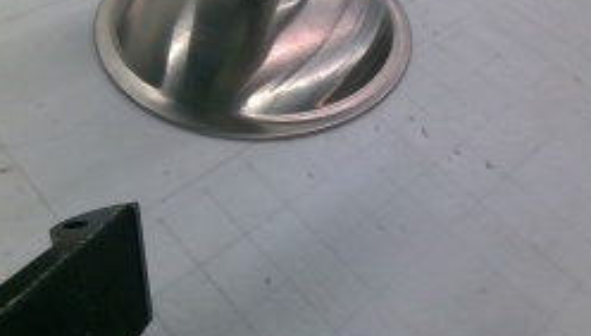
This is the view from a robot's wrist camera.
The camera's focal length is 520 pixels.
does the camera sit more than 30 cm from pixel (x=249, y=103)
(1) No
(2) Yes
(1) No
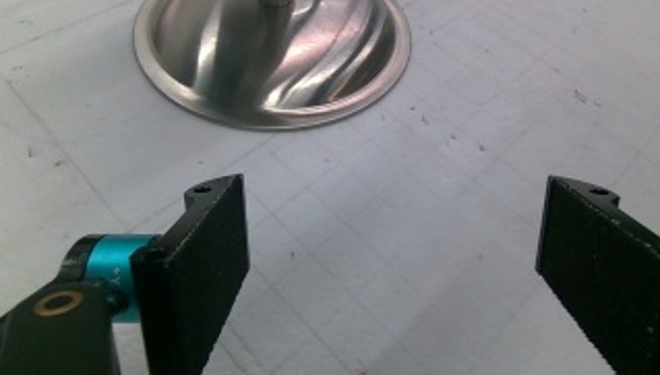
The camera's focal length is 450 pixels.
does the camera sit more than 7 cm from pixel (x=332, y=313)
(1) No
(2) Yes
(2) Yes
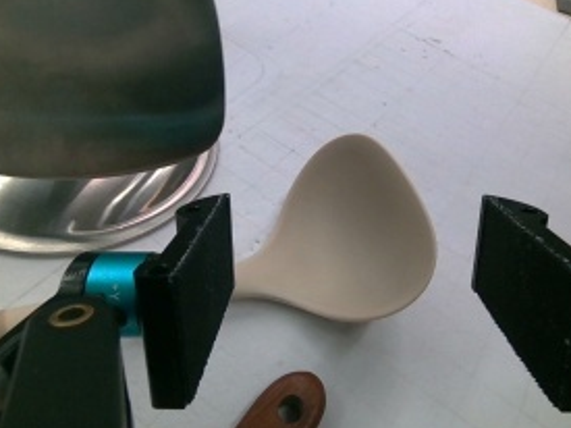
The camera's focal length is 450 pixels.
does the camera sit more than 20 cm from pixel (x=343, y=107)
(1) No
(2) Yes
(2) Yes
